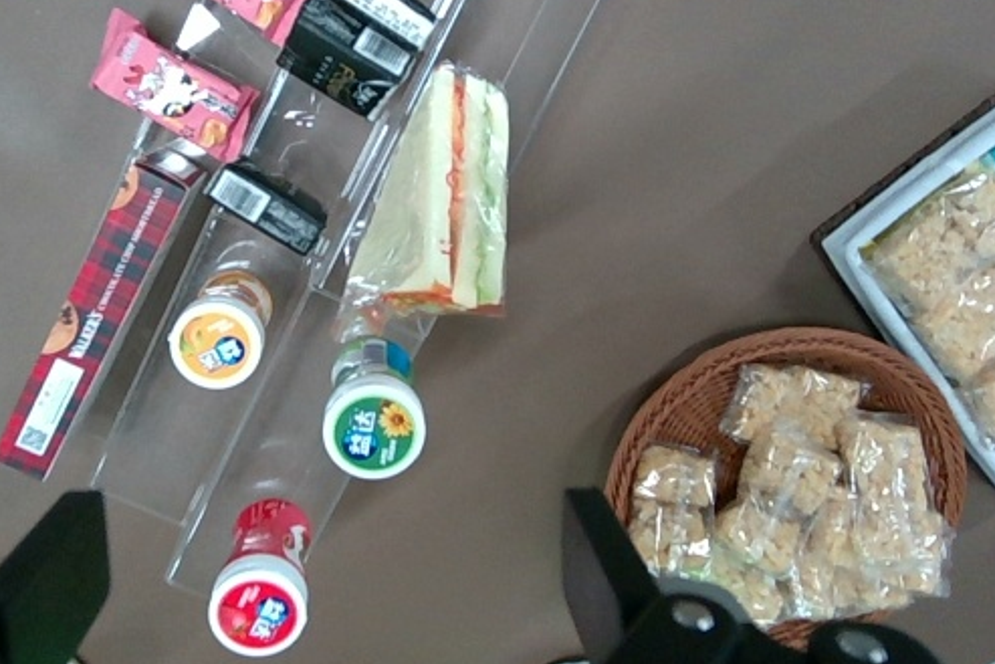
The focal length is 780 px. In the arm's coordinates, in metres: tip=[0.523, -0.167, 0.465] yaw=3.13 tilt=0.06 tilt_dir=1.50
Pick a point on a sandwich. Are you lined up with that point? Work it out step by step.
Sandwich: at (432, 247)
Where the gripper would land: (377, 226)
Gap right in the picture ≈ 0.028 m
Gap up in the picture ≈ 0.001 m
Picture right, in the arm's axes = (cos(yaw), sin(yaw)) = (cos(3.13), sin(3.13)) = (-1.000, 0.012)
Picture up, in the arm's axes = (-sin(yaw), cos(yaw)) = (-0.012, -1.000)
Move = gap right × picture right + gap up × picture up = 0.028 × (-1.000, 0.012) + 0.001 × (-0.012, -1.000) = (-0.028, -0.001) m
Goal = tip + move = (0.523, -0.167) + (-0.028, -0.001) = (0.495, -0.168) m
Length of the move = √((-0.028)² + (-0.001)²) = 0.028 m
Lined up (within 0.02 m)? 0.028 ≥ 0.02, so no
